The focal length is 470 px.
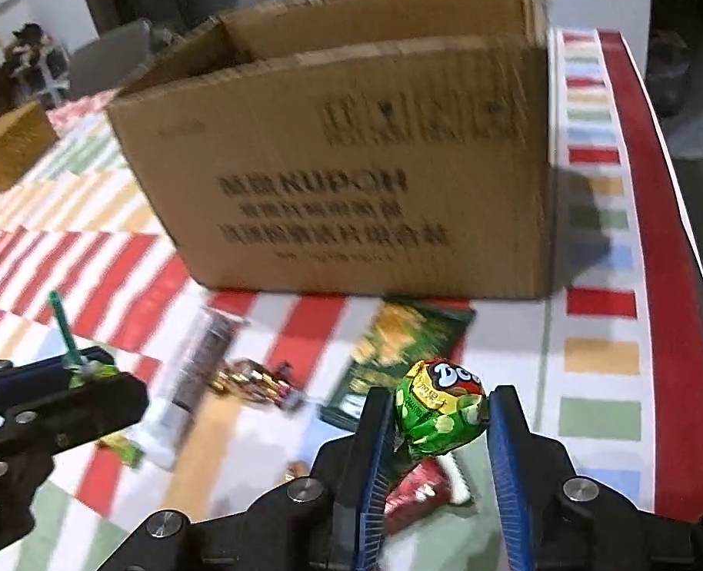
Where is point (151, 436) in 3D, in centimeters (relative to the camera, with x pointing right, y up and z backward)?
(-11.6, -8.4, -24.3)

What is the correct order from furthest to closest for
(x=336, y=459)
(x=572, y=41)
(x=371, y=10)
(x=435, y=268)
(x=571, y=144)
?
(x=572, y=41) → (x=571, y=144) → (x=371, y=10) → (x=435, y=268) → (x=336, y=459)

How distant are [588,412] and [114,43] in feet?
3.695

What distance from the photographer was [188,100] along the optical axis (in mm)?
205

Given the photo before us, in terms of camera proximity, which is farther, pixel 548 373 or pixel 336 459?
pixel 548 373

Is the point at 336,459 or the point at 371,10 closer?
the point at 336,459

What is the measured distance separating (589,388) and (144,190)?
0.887ft

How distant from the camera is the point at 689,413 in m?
0.178

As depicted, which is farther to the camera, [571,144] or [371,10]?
[571,144]

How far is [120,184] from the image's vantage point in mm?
501

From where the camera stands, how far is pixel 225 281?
313mm

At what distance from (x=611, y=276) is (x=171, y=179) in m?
0.259

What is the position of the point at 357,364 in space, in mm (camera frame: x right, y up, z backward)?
(2, -41, -243)

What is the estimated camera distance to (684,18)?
223.0 cm

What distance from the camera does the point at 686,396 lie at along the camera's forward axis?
0.185 m

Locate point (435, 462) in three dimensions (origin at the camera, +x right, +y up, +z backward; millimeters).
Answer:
(34, -76, -191)

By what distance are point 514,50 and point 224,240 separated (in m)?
0.196

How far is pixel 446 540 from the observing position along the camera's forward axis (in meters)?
0.181

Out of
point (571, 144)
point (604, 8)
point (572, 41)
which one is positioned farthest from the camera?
point (604, 8)

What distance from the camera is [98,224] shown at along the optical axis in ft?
1.486

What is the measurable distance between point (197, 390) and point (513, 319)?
0.609 ft

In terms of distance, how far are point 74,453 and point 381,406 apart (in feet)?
0.858

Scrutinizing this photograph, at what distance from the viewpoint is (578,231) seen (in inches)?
10.85
